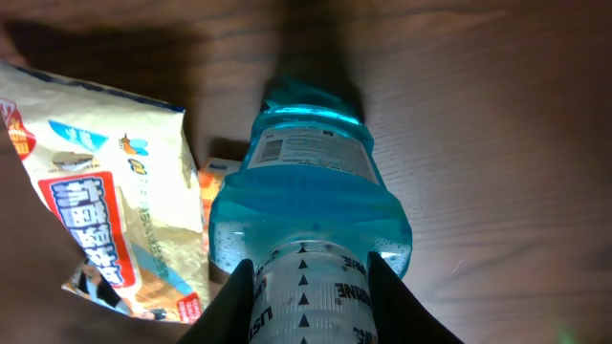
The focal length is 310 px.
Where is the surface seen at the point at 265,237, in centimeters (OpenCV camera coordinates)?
(-1.3, 2.3, 10.9)

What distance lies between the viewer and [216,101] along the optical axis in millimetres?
217

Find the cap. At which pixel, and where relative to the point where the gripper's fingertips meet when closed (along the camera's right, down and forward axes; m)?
(311, 286), offset (0.002, -0.007, -0.020)

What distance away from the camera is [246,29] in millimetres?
195

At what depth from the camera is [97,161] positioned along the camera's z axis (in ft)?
0.646

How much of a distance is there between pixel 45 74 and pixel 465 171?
286 millimetres

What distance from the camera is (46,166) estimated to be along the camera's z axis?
0.617 feet

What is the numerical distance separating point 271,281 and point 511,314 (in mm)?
317

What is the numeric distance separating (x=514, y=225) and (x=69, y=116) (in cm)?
32.1

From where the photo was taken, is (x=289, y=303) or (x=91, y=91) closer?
(x=289, y=303)

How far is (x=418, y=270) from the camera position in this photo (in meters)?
0.276

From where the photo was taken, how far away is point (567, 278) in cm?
27.0

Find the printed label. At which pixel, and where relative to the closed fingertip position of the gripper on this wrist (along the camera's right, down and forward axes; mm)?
(306, 148), offset (2, -45, 43)

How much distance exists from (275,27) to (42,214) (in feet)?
0.863

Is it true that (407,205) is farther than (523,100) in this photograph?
Yes

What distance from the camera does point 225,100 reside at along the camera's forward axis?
21.7 centimetres

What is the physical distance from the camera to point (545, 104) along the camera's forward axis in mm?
204

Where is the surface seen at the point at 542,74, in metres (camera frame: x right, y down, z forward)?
(0.153, -0.062, 0.196)

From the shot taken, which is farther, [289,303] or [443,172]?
[443,172]
